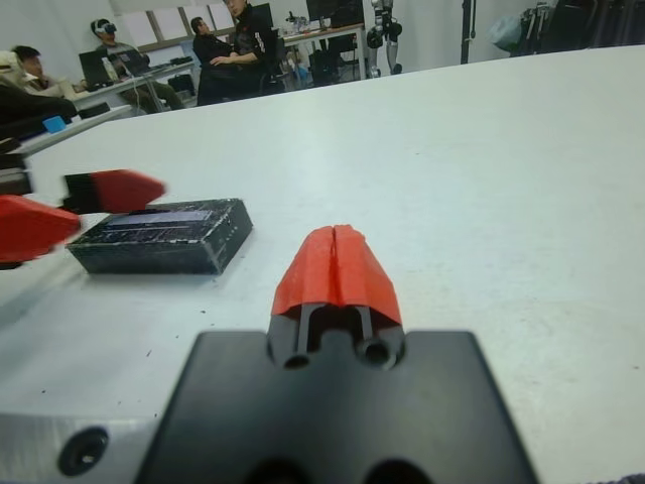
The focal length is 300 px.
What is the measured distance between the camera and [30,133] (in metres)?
0.799

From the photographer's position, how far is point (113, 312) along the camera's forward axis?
17.6cm

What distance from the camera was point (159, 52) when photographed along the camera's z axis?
2941 millimetres

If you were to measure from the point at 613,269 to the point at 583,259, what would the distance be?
0.012 m

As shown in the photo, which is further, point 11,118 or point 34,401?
point 11,118

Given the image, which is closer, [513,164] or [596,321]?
[596,321]

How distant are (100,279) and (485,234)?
0.252 m

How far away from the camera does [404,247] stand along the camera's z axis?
0.178 meters

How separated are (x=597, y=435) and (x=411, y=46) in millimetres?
3229

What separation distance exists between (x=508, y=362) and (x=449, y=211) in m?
0.114

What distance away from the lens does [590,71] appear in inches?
16.95

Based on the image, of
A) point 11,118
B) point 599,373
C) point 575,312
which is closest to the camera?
point 599,373

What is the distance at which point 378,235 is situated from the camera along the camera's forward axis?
19.2cm

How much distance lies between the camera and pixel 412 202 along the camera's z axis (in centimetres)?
21.9

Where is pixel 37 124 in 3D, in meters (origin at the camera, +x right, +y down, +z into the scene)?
(-0.823, -0.382, 0.815)

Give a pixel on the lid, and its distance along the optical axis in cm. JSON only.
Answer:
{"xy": [160, 227], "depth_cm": 20.1}

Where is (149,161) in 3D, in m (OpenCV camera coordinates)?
(-0.265, -0.144, 0.435)

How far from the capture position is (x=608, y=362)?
10.5cm
